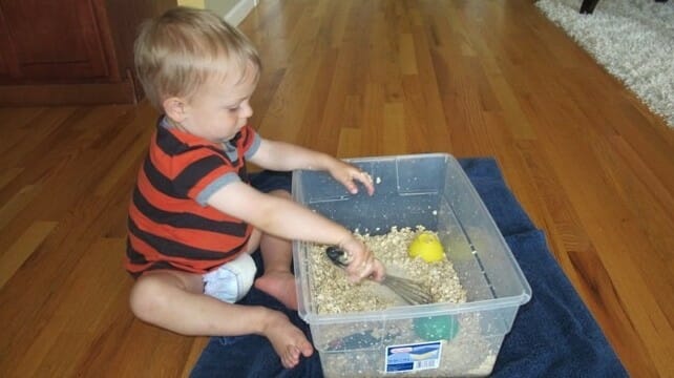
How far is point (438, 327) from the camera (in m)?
0.777
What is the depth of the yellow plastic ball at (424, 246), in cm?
104.3
